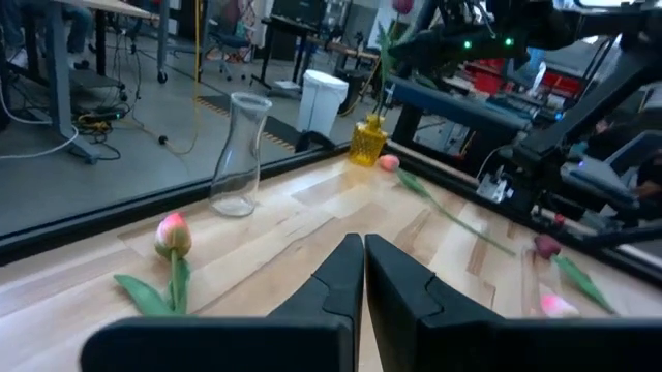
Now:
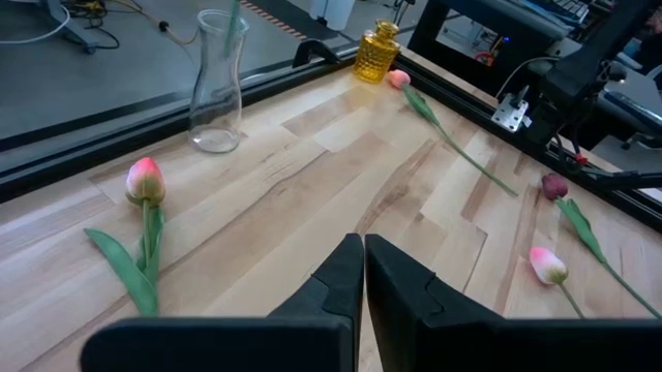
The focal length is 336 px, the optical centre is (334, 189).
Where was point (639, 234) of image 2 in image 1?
[638, 288]
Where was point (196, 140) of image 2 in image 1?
[215, 205]
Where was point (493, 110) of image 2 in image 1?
[476, 186]
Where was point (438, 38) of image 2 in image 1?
[414, 140]
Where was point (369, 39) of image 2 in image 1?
[361, 129]
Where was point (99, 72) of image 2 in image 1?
[98, 180]
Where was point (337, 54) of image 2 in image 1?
[334, 143]
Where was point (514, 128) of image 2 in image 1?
[498, 199]
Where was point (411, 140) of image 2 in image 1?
[408, 209]
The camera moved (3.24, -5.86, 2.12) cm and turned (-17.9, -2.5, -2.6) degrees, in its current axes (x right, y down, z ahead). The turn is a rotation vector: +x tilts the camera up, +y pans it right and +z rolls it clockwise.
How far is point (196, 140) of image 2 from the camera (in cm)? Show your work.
In image 1: (215, 205)
Lens distortion: small
Corrected for the turn = (215, 205) rotated by (17.9, 2.5, 2.6) degrees = (229, 93)
Disparity in y = 93 - 140 = -47 px
Pixels from centre = 93 - 189 = -96 px
Depth = (focal length · move down - pixels from centre · move ahead) / disparity = (336 · (-5.86) - (-96) · 2.12) / (-47) = (-1968.96 - (-203.52)) / (-47) = -1765.44 / (-47) = 37.6 cm
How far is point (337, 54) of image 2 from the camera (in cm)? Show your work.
In image 1: (334, 143)
Lens distortion: small
Corrected for the turn = (334, 143) rotated by (17.9, 2.5, 2.6) degrees = (354, 28)
Disparity in y = 28 - 54 = -26 px
Pixels from centre = 28 - 189 = -161 px
Depth = (focal length · move down - pixels from centre · move ahead) / disparity = (336 · (-5.86) - (-161) · 2.12) / (-26) = (-1968.96 - (-341.32)) / (-26) = -1627.64 / (-26) = 62.6 cm
